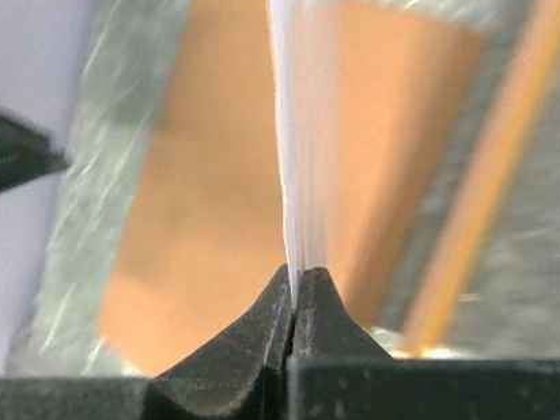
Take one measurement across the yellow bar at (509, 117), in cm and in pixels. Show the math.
Real size: about 3.0 cm
Edge pixels: (491, 110), (532, 127)
Apparent size = sqrt((532 - 491)^2 + (127 - 110)^2) = 44 px
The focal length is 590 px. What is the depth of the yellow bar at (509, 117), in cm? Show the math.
Distance from the camera = focal length * real size / apparent size = 590 * 3.0 / 44 = 40.2 cm
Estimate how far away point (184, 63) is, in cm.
58.1
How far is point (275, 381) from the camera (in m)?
0.079
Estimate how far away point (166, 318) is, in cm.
58.0
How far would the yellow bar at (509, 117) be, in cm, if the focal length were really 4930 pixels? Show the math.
Distance from the camera = focal length * real size / apparent size = 4930 * 3.0 / 44 = 336.1 cm
